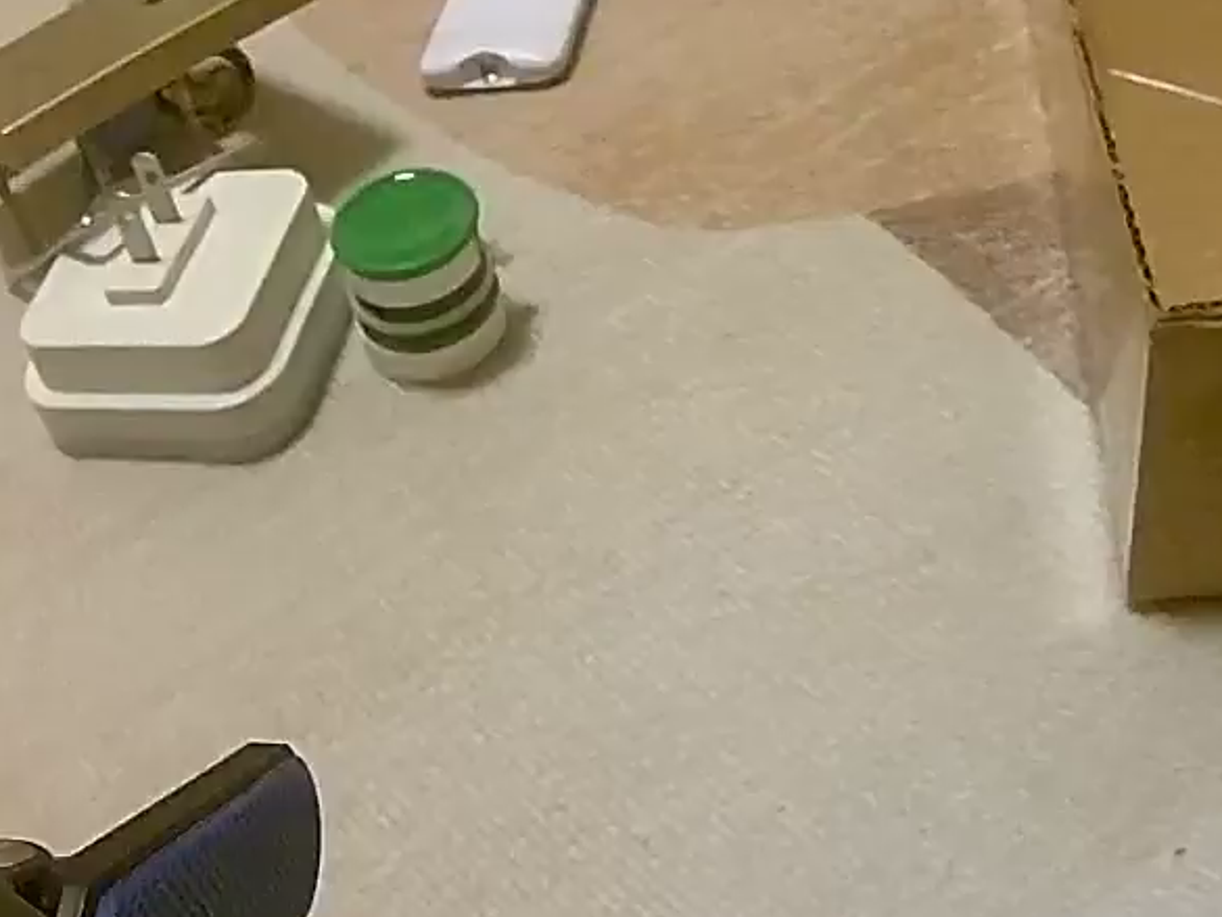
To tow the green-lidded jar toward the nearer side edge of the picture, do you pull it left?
yes

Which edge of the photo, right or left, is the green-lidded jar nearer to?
left

